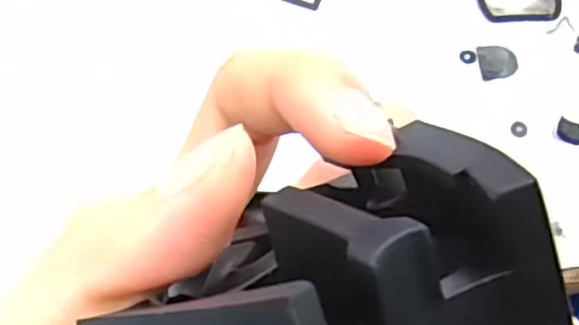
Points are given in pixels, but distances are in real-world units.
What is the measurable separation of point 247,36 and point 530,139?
0.275ft

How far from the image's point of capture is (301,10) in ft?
0.66

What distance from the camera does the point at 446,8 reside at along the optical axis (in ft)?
0.67

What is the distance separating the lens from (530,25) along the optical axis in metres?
0.20

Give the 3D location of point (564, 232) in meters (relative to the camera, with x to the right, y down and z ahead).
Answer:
(0.071, 0.018, 0.180)

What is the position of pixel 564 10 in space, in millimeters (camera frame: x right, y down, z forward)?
(82, -45, 205)

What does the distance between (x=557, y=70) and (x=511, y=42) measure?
0.050 feet

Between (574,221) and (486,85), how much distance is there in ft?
0.14

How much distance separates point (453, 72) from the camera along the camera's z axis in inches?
7.73

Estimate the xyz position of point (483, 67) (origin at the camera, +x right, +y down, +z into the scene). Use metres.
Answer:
(0.056, -0.027, 0.196)

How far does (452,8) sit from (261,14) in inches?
2.27

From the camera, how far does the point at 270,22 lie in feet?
0.65

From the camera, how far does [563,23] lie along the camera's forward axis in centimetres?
20.3

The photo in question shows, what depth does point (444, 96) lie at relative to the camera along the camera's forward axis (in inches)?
7.63

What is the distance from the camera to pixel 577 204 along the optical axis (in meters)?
0.18

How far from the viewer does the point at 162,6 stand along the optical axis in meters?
0.19
